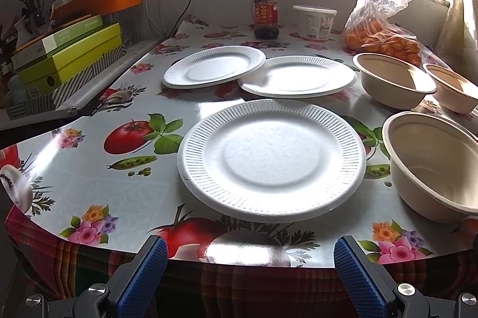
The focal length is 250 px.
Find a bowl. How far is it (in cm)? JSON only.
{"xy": [442, 173], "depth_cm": 20.1}
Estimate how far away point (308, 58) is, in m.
0.40
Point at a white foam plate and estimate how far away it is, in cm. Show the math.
Pixel: (260, 160)
Opposite edges: (178, 158), (365, 163)
Size in pixels = sqrt((365 - 178)**2 + (163 - 158)**2) = 187 px
Actual size ~ 16.9 cm
Depth = focal length * actual size / size in pixels = 250 * 16.9 / 187 = 22.6 cm
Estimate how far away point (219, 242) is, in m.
0.17
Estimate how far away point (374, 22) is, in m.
0.46
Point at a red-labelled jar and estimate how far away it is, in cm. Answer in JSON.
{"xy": [266, 12], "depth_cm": 52.0}
